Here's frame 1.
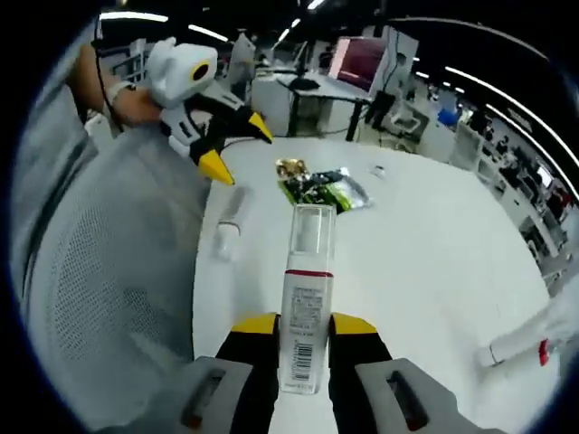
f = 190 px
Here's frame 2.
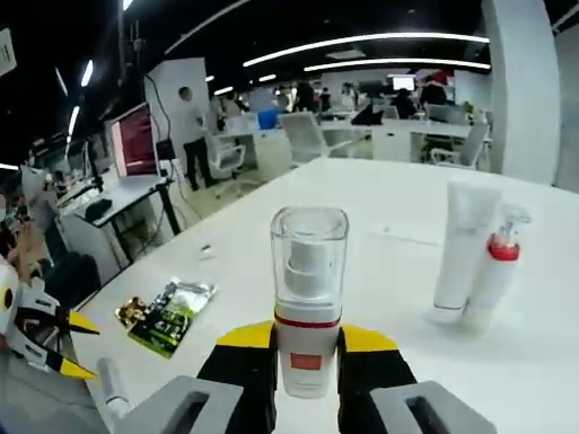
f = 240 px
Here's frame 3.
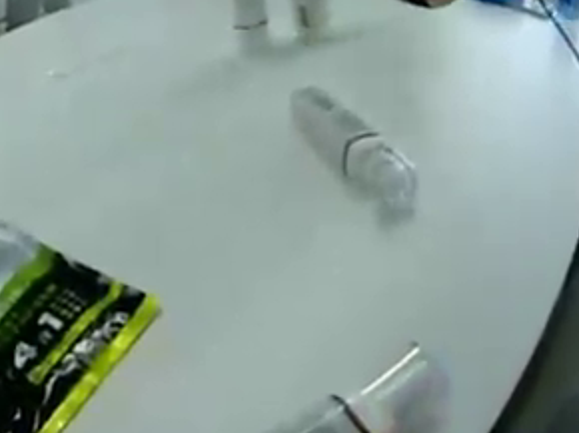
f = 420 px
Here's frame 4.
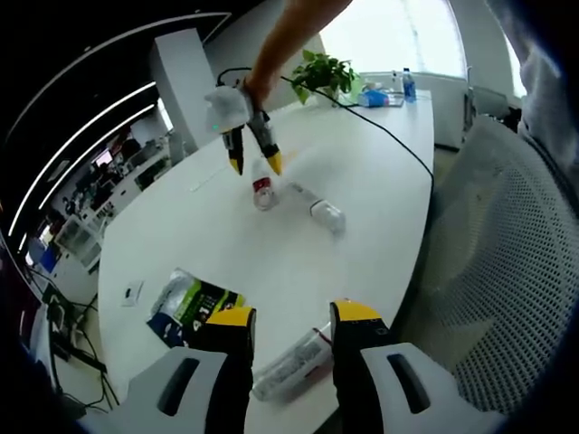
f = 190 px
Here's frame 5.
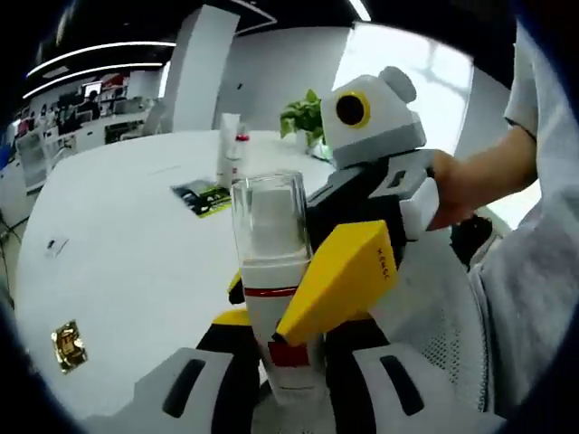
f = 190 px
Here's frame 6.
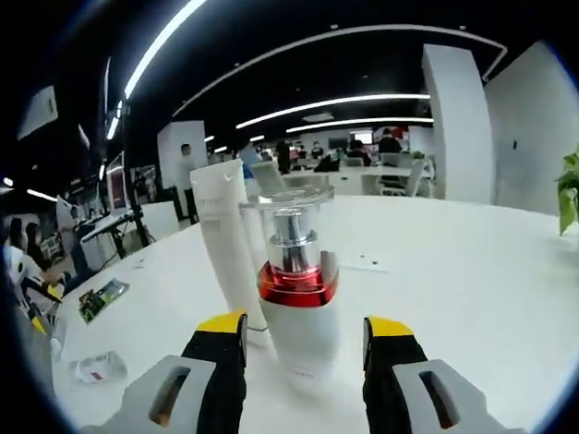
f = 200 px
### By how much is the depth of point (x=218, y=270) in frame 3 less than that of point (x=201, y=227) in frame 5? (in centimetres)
10.2

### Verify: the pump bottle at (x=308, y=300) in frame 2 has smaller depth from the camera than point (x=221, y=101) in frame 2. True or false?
True.

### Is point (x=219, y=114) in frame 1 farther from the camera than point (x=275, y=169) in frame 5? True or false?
False.

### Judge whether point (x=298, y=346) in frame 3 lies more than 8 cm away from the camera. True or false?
True.

